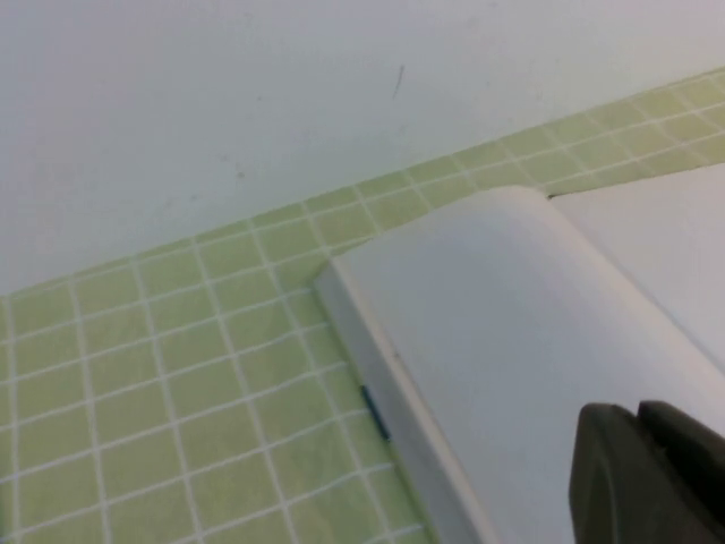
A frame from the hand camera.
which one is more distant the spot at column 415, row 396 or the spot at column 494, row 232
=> The spot at column 494, row 232.
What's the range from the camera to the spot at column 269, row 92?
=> Around 53.2 cm.
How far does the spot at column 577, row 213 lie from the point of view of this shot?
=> Around 54.1 cm.
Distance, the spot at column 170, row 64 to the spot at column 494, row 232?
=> Around 26.8 cm.
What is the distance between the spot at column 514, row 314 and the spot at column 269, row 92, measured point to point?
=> Around 25.2 cm.
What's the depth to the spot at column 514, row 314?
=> Around 47.2 cm.
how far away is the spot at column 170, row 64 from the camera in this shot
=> Around 48.0 cm.
